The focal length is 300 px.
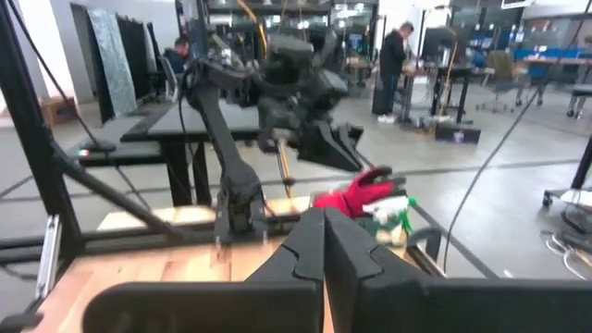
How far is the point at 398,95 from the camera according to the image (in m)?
5.351

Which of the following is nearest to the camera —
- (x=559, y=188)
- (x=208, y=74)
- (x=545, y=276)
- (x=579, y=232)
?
(x=208, y=74)

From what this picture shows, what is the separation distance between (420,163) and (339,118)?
7.000 feet

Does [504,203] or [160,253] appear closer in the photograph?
[160,253]

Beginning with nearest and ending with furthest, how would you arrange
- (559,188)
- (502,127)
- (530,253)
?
(530,253) < (559,188) < (502,127)

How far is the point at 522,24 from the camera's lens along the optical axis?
556.0cm

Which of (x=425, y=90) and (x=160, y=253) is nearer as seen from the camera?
(x=160, y=253)

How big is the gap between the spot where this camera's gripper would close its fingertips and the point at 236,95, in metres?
0.450

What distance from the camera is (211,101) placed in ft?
2.251

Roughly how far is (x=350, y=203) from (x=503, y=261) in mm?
1908

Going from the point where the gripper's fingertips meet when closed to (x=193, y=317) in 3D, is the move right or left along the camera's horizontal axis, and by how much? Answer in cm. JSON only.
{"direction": "left", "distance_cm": 2.2}

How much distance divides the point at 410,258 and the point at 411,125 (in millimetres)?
4615

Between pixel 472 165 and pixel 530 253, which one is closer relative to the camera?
pixel 530 253

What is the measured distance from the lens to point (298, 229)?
84 millimetres

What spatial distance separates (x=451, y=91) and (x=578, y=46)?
2.579 meters

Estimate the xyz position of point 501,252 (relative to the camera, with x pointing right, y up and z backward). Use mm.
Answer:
(1410, -568, -2004)

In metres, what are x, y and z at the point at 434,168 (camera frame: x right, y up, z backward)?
(1.578, -0.009, -3.340)

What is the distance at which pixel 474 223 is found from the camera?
2325mm

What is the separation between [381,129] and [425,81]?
1541mm

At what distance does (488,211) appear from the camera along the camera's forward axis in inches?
97.79

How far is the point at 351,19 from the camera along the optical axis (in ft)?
18.205

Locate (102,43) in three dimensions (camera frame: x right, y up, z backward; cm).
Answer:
(-278.2, 180.6, -431.4)

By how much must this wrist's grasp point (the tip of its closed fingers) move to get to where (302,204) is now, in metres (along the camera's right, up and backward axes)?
(0.016, -0.086, -0.740)

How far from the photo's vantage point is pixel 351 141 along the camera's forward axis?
48.2cm

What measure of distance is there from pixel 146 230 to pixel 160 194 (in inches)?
86.65

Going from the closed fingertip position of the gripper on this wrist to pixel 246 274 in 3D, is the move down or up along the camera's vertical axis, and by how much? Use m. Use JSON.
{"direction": "down", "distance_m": 0.196}

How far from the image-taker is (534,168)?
10.835ft
